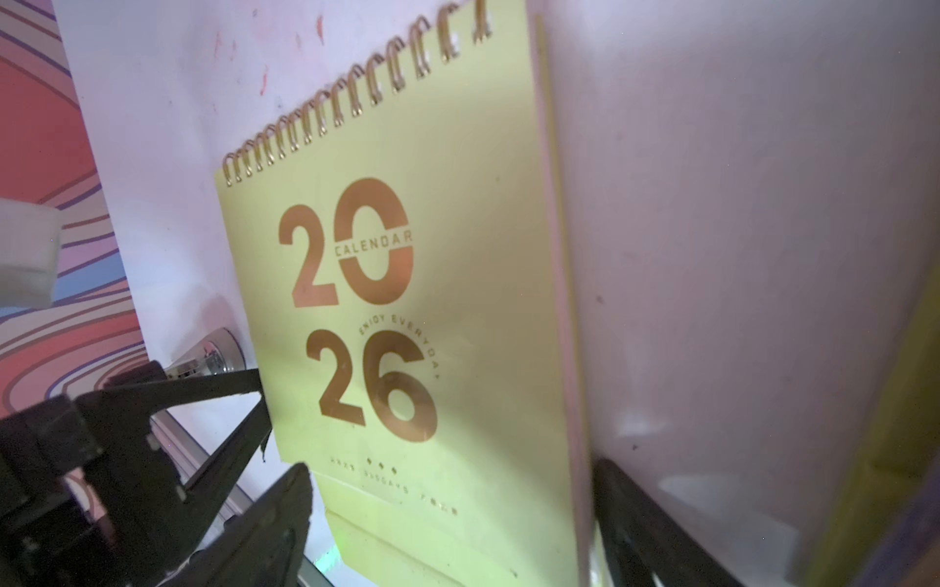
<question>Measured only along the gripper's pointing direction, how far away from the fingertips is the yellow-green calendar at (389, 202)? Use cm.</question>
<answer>around 3.6 centimetres</answer>
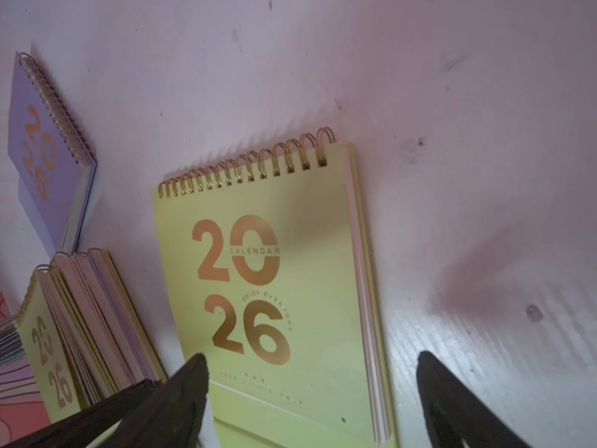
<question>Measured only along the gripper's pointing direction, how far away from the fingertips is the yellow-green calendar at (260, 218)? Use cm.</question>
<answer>around 6.4 centimetres</answer>
